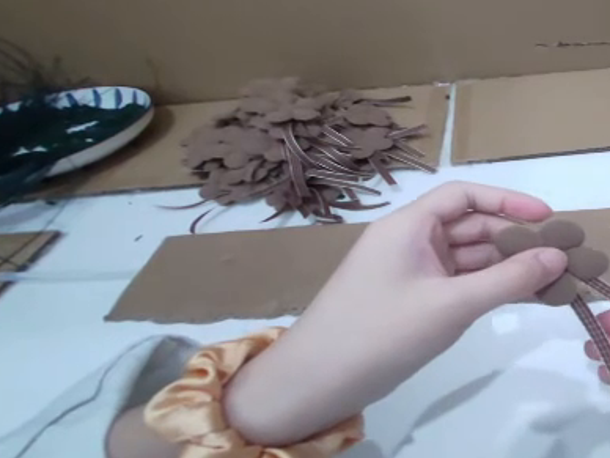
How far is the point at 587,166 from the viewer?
1.102 feet

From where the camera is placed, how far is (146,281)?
0.407 m

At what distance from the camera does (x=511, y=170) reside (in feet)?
1.190

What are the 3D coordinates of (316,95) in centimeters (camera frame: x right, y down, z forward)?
(0.6, -15.3, 47.5)

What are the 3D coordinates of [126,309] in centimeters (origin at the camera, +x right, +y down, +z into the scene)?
(-9.4, 6.2, 39.3)

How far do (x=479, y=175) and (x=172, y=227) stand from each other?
222mm

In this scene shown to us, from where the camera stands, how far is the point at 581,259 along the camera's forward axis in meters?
0.177

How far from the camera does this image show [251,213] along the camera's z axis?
43.0 centimetres

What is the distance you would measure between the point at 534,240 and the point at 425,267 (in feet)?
0.149

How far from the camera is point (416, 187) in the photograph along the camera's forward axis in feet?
1.275

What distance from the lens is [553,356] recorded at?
241mm

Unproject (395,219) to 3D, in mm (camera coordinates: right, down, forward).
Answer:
(29, -4, 189)

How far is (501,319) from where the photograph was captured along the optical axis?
0.271 m

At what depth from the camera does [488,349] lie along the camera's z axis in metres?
0.262
